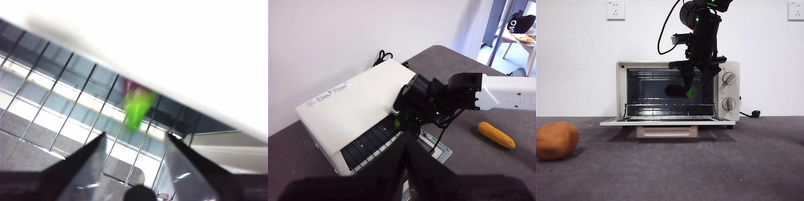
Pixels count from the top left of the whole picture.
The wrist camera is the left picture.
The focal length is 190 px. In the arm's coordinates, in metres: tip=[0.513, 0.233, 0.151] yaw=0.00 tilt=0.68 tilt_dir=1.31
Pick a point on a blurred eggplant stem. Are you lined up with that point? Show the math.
Blurred eggplant stem: pixel (136, 106)
Going straight down, the gripper lands at: (117, 149)
Gap right in the picture ≈ 0.004 m
Gap up in the picture ≈ 0.033 m
Picture right, in the arm's axes = (cos(yaw), sin(yaw)) = (cos(0.00), sin(0.00)) = (1.000, 0.000)
Picture up, in the arm's axes = (-sin(yaw), cos(yaw)) = (0.000, 1.000)
Move = gap right × picture right + gap up × picture up = 0.004 × (1.000, 0.000) + 0.033 × (0.000, 1.000) = (0.004, 0.033) m
Target = tip + move = (0.513, 0.233) + (0.004, 0.033) = (0.517, 0.266) m
Length of the move = √(0.004² + 0.033²) = 0.033 m
Lined up (within 0.02 m)? 0.033 ≥ 0.02, so no
